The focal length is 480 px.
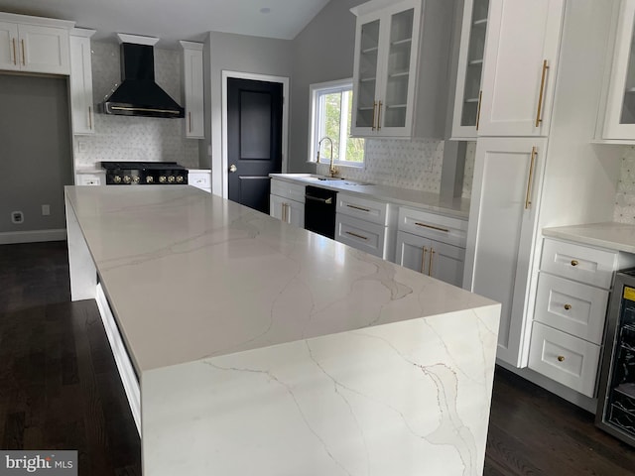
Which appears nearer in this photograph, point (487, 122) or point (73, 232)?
point (487, 122)

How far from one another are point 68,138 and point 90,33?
121 centimetres

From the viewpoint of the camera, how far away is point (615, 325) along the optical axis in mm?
2150

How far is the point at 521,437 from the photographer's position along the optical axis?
219cm

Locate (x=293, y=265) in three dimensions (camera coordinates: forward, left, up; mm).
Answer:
(1567, 79, -89)

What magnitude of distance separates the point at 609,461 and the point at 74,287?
3625 mm

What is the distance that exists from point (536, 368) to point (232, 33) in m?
4.83

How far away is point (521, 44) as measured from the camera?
7.99 feet

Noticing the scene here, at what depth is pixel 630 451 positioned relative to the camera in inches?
84.2

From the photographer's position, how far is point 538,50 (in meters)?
2.36

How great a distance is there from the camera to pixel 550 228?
8.03 ft

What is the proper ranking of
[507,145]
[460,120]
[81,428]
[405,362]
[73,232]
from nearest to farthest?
[405,362]
[81,428]
[507,145]
[460,120]
[73,232]

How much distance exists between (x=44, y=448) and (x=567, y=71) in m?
2.88

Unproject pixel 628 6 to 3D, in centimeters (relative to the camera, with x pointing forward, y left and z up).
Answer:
(225, -145, 108)

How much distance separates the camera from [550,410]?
8.02 feet

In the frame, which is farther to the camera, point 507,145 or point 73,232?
point 73,232

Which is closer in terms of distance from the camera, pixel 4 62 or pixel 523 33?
pixel 523 33

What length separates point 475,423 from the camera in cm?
133

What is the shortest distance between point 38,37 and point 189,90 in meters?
1.60

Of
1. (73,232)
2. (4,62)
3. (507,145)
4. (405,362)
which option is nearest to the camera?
(405,362)

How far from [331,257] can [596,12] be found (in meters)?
1.82

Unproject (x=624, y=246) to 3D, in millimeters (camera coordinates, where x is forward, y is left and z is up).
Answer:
(2111, -1345, -37)

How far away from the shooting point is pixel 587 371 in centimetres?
231
